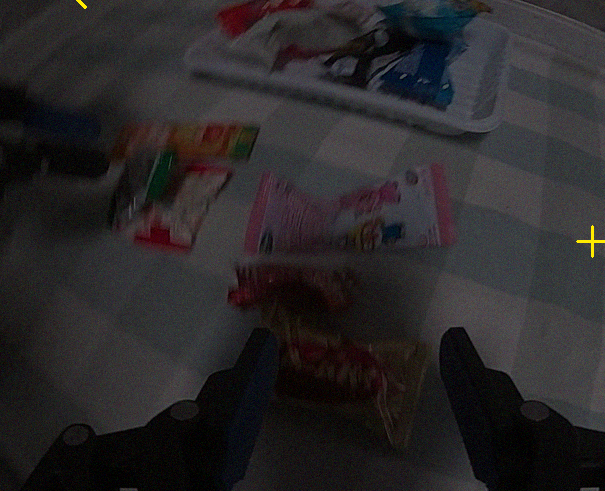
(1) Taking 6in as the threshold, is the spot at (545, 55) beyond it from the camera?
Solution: yes
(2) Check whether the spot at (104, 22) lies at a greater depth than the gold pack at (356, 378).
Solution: yes
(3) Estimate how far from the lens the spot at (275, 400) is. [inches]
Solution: 7in
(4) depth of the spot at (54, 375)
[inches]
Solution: 8in
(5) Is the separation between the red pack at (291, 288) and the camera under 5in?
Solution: no
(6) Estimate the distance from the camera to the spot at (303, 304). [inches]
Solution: 8in
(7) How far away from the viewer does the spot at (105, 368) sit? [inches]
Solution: 8in
